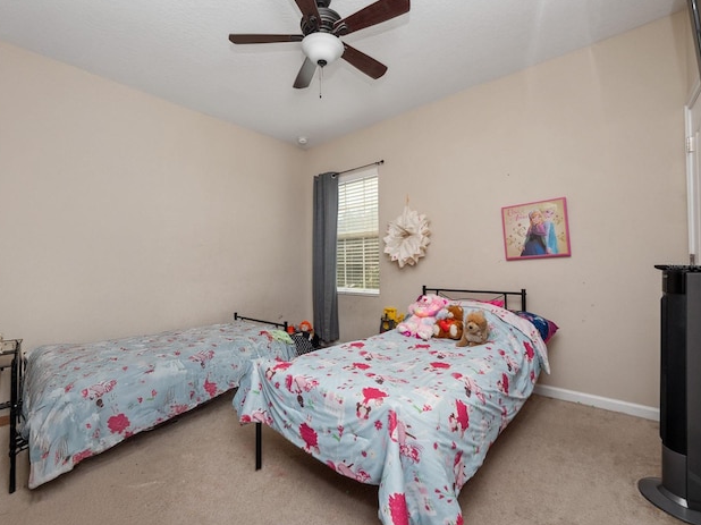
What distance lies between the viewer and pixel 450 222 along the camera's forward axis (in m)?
3.29

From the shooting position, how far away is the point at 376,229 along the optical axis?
3.94m

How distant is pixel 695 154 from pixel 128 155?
4.29 metres

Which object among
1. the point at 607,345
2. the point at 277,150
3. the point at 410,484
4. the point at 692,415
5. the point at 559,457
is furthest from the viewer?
the point at 277,150

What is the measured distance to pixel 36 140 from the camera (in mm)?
2522

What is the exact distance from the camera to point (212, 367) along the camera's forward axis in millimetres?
2405

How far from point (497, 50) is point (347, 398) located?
279 centimetres

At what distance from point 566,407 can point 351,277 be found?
2.53m

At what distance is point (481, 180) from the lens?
3.10 meters

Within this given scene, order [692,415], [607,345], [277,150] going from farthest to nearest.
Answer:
[277,150]
[607,345]
[692,415]

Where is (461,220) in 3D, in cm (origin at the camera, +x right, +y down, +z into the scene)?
(107, -41, 322)

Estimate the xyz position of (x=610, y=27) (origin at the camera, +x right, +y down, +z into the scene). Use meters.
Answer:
(1.84, -1.67, 2.39)

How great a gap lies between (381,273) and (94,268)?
275 centimetres

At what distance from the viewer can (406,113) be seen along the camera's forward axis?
361cm

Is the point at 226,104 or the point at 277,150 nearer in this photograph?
the point at 226,104

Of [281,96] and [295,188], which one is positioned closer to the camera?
[281,96]

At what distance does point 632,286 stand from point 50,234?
440cm

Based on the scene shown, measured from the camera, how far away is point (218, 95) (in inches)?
125

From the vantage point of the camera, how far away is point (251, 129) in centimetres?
395

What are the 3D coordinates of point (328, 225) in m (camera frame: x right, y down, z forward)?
(-0.28, -0.47, 4.19)

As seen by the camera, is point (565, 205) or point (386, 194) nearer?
point (565, 205)

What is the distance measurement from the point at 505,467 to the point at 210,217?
336cm

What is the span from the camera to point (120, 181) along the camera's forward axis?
2.94 m
